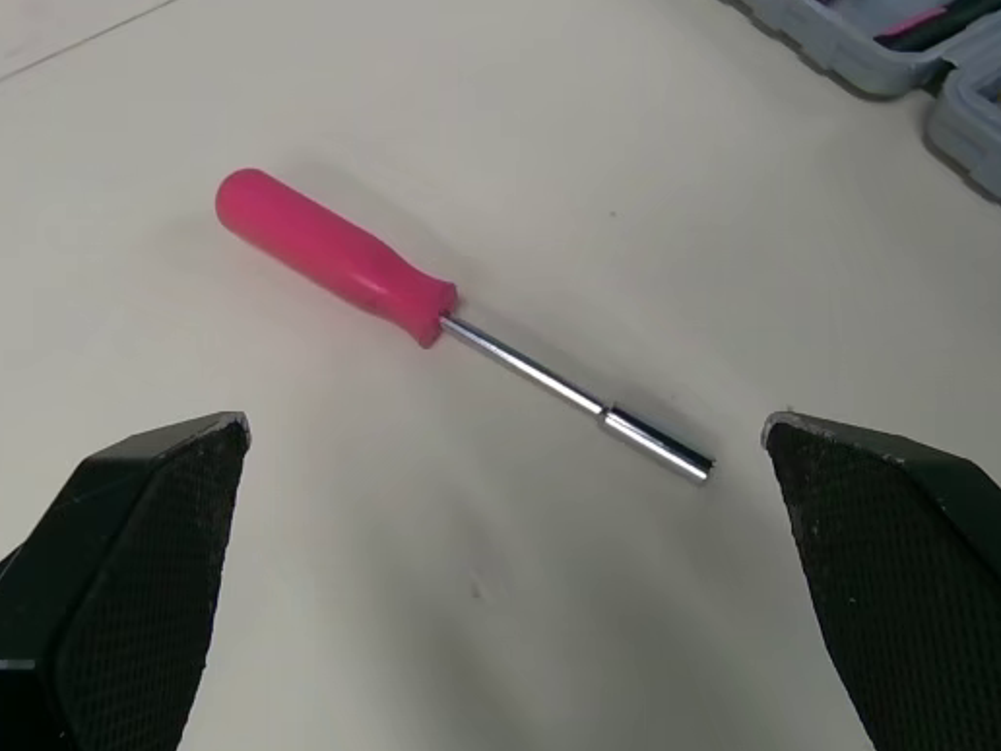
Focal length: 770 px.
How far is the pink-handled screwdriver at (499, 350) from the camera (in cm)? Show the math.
True size ≈ 16.9 cm
Edges: (220, 186), (708, 473)
Apparent size = sqrt((708 - 220)^2 + (473 - 186)^2) = 566 px
Depth = focal length * true size / apparent size = 770 * 16.9 / 566 = 23.0 cm
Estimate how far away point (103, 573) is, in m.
0.061
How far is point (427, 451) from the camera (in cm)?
21.2
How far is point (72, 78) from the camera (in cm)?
30.2
